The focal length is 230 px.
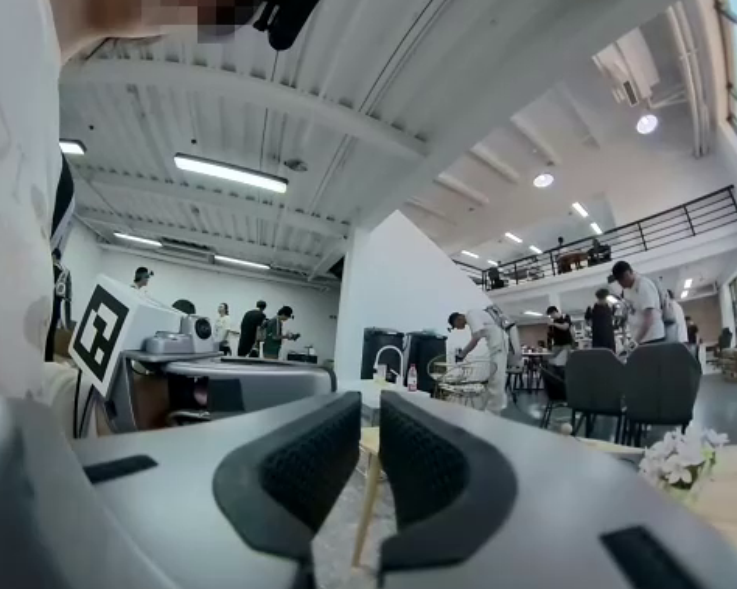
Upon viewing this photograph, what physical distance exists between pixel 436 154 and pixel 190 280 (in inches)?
185.67

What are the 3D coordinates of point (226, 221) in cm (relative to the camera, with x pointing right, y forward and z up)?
(-231.9, 336.3, 115.8)

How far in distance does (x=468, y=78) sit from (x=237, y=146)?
2104 millimetres

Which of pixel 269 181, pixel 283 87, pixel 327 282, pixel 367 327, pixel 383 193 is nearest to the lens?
pixel 283 87

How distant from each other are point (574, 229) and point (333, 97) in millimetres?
6757

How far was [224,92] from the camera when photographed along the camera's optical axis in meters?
1.180

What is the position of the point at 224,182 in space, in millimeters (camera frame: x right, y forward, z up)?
(-1759, 2407, 1337)

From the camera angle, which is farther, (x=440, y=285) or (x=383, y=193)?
(x=440, y=285)

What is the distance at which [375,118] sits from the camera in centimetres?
159.6

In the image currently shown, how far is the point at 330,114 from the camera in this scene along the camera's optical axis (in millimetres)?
1434

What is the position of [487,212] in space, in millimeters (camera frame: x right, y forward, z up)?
(3753, 6652, 2547)

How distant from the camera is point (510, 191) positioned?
5804 millimetres

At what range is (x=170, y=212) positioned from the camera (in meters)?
3.029

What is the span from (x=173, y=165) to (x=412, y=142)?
265.9 cm

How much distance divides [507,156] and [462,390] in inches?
216.16

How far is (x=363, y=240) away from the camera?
3.082 metres

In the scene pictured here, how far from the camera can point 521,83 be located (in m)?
0.952

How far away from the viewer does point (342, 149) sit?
1956 millimetres

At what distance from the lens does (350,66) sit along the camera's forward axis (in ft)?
3.803

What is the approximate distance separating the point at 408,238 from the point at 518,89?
296.4 cm

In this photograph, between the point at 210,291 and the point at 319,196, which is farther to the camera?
the point at 210,291

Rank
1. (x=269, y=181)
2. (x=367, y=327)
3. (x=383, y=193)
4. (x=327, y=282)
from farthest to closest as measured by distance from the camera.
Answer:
1. (x=327, y=282)
2. (x=367, y=327)
3. (x=383, y=193)
4. (x=269, y=181)

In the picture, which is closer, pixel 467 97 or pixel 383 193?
pixel 467 97
